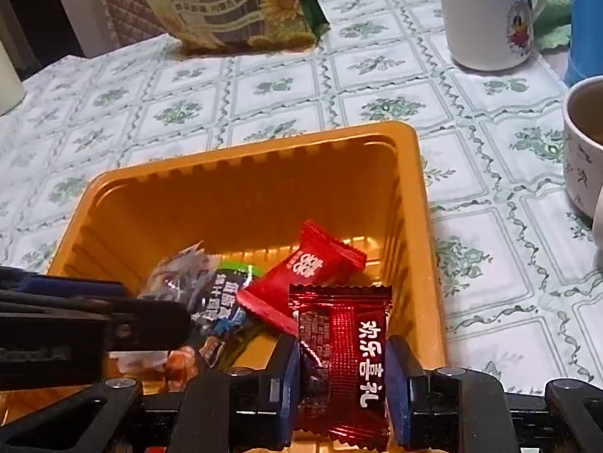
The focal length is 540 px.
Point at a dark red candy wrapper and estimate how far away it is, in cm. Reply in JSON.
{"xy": [344, 348], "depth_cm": 14.0}
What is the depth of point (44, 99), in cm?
62.4
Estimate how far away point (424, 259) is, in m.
0.230
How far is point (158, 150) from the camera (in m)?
0.468
